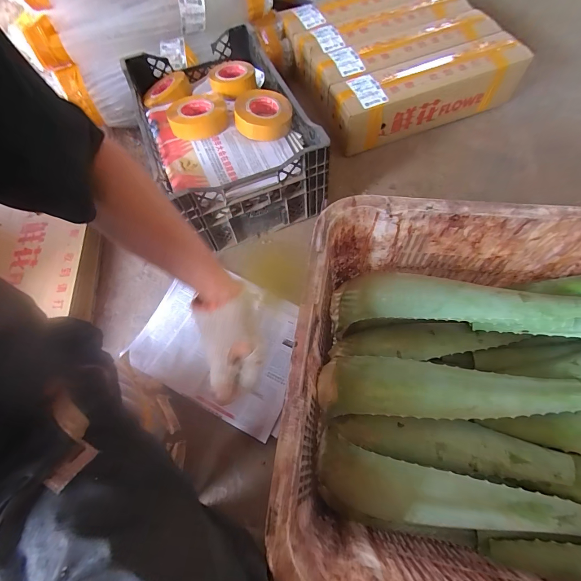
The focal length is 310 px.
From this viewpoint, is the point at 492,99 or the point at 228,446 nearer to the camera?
the point at 228,446

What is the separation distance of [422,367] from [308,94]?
1009 mm

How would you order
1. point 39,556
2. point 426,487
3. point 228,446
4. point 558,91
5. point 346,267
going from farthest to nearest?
1. point 558,91
2. point 228,446
3. point 346,267
4. point 426,487
5. point 39,556

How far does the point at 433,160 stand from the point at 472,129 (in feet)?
0.656

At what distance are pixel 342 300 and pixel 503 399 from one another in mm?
272

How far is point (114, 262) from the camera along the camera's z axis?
890 mm

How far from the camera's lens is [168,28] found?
97.8cm

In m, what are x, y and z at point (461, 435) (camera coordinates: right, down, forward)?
(0.245, 0.209, 0.452)

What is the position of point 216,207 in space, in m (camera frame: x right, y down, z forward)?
(-0.176, -0.198, 0.749)

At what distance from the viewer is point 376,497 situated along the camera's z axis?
41.9 cm

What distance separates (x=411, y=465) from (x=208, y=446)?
16.39 inches

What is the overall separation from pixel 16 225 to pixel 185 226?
2.833 feet

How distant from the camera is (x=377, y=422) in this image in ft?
1.561

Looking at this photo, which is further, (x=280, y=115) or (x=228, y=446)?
(x=280, y=115)

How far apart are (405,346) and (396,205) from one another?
0.227 metres

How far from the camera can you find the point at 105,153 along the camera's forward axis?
0.304 m

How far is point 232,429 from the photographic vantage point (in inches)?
26.33

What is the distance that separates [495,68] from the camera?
956 mm

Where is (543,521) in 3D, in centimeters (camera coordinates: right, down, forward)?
(31.8, 29.2, 39.6)

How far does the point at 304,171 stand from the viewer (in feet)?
2.481

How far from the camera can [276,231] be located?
0.921m

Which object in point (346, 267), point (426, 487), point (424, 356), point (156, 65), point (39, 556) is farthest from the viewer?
point (156, 65)

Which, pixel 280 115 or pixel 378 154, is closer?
pixel 280 115
